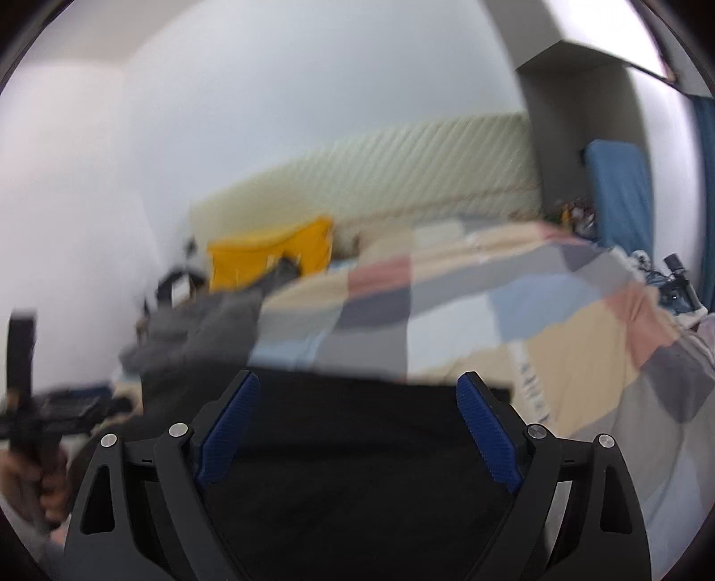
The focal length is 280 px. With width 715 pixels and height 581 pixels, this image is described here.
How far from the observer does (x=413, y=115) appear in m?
1.00

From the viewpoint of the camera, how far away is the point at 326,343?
59.7cm

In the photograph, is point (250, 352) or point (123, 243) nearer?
point (250, 352)

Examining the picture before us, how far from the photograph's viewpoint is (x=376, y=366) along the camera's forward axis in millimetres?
497

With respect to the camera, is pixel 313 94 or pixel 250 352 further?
pixel 313 94

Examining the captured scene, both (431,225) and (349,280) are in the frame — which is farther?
(431,225)

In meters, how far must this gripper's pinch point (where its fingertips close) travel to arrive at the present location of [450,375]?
0.34

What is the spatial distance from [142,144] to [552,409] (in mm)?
2201

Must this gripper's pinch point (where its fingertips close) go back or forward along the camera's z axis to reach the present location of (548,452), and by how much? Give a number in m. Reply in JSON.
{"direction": "back", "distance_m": 0.076}

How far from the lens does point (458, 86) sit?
90.9 cm

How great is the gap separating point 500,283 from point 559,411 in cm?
36.0

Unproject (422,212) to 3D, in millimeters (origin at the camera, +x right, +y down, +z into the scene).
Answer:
(288, -360, 1100)

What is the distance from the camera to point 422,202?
1.08 m

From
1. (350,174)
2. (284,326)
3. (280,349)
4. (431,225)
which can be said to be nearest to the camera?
(280,349)

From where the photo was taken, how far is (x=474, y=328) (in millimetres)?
489

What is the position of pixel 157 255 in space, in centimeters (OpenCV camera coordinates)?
(-133.1, -28.9, 149.5)

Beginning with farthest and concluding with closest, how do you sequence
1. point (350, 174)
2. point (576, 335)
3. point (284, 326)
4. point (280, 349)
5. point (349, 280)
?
point (350, 174) → point (349, 280) → point (284, 326) → point (280, 349) → point (576, 335)

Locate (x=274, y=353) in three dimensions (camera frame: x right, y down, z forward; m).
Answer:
(-0.189, 0.131, 0.621)

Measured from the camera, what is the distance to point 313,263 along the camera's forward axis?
1.04 meters

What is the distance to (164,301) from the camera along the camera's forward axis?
1313 mm

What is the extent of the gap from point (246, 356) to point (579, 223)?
1453 millimetres

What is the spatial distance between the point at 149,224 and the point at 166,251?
0.796 ft

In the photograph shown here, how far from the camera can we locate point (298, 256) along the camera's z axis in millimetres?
1063

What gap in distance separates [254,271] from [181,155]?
0.92m

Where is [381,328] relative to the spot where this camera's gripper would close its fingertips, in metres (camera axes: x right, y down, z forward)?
(0.058, 0.030, 0.475)

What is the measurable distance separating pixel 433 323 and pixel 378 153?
0.82m

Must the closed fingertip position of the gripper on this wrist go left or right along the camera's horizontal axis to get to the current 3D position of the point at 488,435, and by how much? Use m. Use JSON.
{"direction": "right", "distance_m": 0.044}
